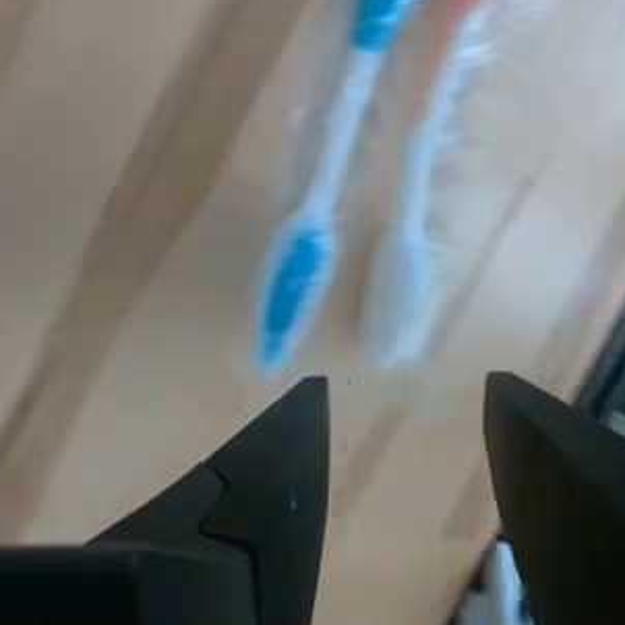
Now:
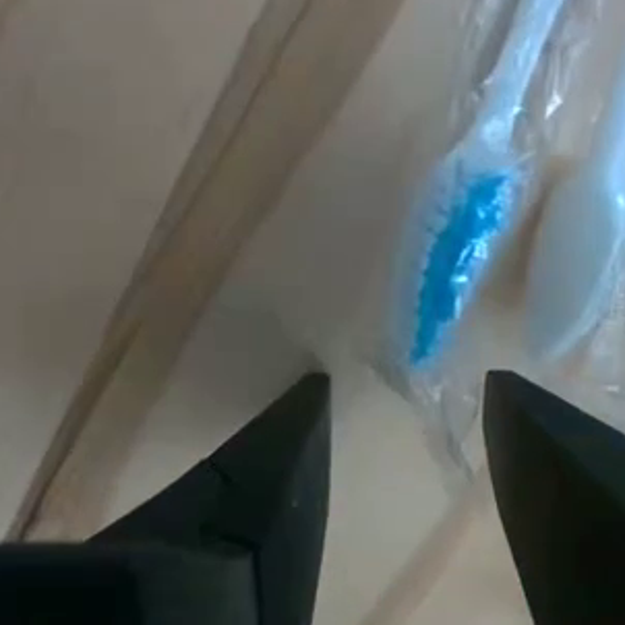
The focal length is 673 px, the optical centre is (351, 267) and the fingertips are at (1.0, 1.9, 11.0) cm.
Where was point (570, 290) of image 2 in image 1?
[392, 317]
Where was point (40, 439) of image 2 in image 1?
out of view
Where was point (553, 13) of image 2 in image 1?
[352, 123]
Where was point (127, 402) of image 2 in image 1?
[59, 404]
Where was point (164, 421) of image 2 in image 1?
[92, 417]
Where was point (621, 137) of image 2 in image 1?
[414, 207]
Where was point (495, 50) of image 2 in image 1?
[315, 149]
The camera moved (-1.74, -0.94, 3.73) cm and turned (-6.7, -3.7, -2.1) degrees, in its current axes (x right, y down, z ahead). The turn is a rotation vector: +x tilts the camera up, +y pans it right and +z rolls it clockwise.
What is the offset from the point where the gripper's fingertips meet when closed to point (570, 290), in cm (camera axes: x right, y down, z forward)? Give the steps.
In image 1: (392, 317)
Lens distortion: small
Without the rotation = (392, 317) rotated by (6.7, 3.7, 2.1) degrees = (435, 241)
Disparity in x = 435 - 570 = -135 px
Pixels from centre = 435 - 351 = 84 px
Depth = (focal length * move right - pixels from centre * move ahead) / disparity = (673 * (-1.74) - 84 * 3.73) / (-135) = (-1171.02 - 313.32) / (-135) = -1484.34 / (-135) = 11.0 cm
Right of the camera = (x - centre x) * depth / focal length = (570 - 351) * 11.0 / 673 = 3.6 cm
Down from the camera = (y - centre y) * depth / focal length = (290 - 267) * 11.0 / 673 = 0.4 cm
Offset = (right, down, depth) - fingertips = (3.6, 0.4, 11.0) - (1.0, 1.9, 11.0) = (2.6, -1.5, 0.0) cm
Would the fingertips close on that exact spot? maybe
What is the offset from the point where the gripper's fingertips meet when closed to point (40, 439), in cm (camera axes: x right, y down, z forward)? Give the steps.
In image 1: out of view, so can't triangulate
Depth ~ 9.2 cm
Right of the camera = (x - centre x) * depth / focal length = (40 - 351) * 9.2 / 673 = -4.3 cm
Down from the camera = (y - centre y) * depth / focal length = (439 - 267) * 9.2 / 673 = 2.4 cm
Offset = (right, down, depth) - fingertips = (-4.3, 2.4, 9.2) - (1.0, 1.9, 11.0) = (-5.3, 0.5, -1.8) cm
Would the fingertips close on that exact spot? no
